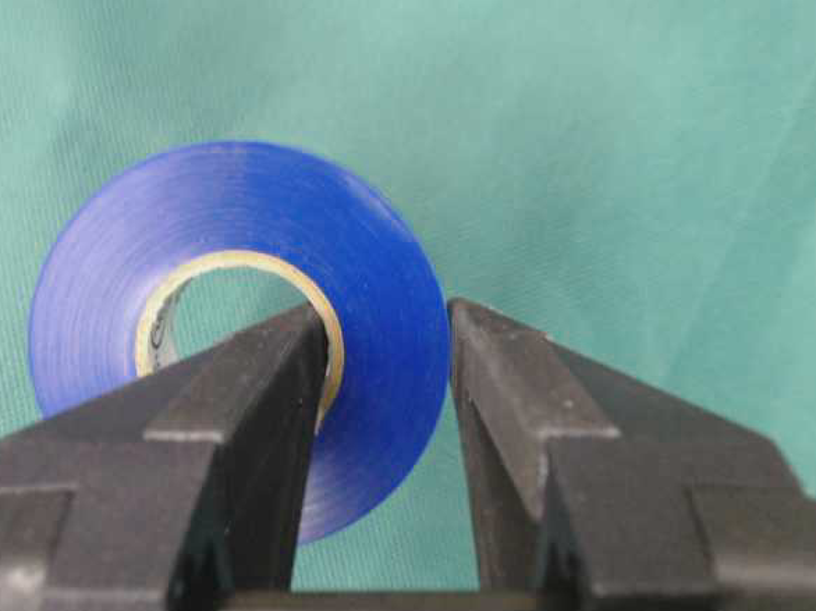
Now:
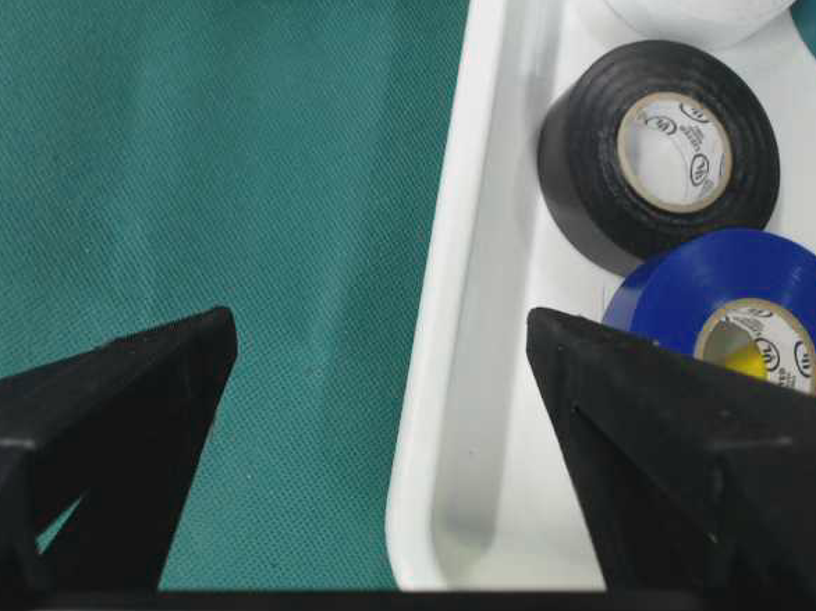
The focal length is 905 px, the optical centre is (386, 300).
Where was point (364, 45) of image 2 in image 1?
out of view
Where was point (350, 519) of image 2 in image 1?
out of view
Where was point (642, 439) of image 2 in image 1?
on the gripper
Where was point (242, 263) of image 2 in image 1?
out of view
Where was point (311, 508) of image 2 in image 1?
out of view
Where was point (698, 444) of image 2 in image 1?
on the gripper
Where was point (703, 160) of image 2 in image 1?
out of view
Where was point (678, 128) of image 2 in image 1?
out of view
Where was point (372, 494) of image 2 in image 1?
out of view
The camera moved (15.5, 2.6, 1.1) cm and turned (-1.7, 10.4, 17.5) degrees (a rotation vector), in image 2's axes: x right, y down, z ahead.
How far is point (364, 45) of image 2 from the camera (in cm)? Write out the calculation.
In image 1: out of view, so can't triangulate
Depth by eye ≈ 27.2 cm
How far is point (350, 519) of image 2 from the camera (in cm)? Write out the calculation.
In image 1: out of view, so can't triangulate
Depth by eye ≈ 24.5 cm
